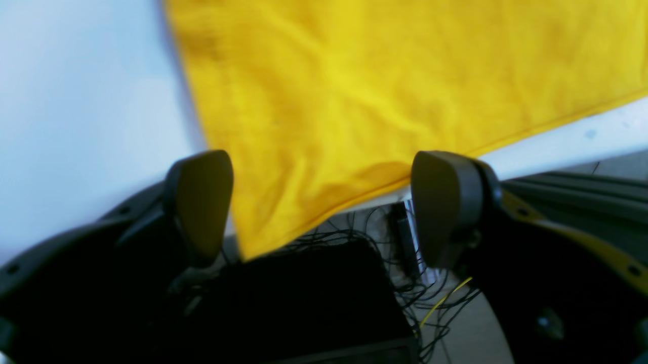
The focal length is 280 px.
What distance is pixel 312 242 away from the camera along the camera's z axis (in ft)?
3.025

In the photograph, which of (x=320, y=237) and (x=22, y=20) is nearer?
(x=22, y=20)

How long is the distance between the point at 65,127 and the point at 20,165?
28 mm

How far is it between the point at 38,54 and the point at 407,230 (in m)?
0.858

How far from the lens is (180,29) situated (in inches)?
4.55

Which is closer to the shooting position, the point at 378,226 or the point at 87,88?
the point at 87,88

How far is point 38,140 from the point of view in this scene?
11.8 centimetres

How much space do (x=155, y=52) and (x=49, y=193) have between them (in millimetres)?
79

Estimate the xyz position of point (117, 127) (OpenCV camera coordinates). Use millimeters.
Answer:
(-91, -25, 118)

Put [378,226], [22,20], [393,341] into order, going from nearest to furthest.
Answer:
[22,20] → [393,341] → [378,226]

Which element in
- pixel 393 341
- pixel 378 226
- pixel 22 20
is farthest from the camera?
pixel 378 226

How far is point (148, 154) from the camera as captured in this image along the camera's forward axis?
0.120 meters

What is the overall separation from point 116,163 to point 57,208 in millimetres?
36

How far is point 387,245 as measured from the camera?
35.99 inches

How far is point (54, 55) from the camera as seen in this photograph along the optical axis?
11.4 centimetres

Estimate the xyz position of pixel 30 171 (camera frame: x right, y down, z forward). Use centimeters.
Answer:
(-13.3, -0.6, 12.0)

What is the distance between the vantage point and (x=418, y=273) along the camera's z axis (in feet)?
2.849

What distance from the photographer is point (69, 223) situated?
0.123m

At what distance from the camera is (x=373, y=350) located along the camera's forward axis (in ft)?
1.440

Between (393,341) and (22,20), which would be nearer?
(22,20)

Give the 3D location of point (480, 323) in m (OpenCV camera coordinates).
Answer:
(0.495, 0.458, 0.897)

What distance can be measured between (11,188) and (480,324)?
1105 millimetres
